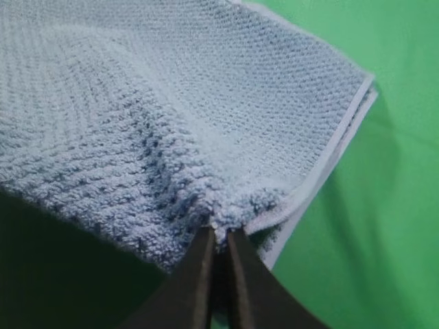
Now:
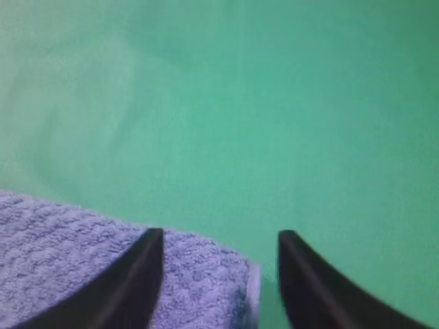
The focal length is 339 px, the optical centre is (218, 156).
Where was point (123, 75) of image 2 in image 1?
out of view
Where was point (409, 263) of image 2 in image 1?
out of view
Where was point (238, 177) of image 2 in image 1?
[382, 22]
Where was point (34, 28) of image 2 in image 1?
out of view
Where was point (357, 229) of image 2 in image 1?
out of view
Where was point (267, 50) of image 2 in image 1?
out of view
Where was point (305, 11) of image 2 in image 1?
out of view
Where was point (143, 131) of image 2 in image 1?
out of view
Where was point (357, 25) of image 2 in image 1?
out of view
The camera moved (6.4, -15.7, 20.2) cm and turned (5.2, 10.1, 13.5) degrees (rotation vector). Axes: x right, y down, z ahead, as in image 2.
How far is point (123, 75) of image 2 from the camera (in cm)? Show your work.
Match in image 1: out of view, so can't triangulate
Depth by eye ≈ 24.2 cm
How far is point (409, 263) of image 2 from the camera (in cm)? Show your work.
Match in image 1: out of view, so can't triangulate
Depth by eye ≈ 19.8 cm
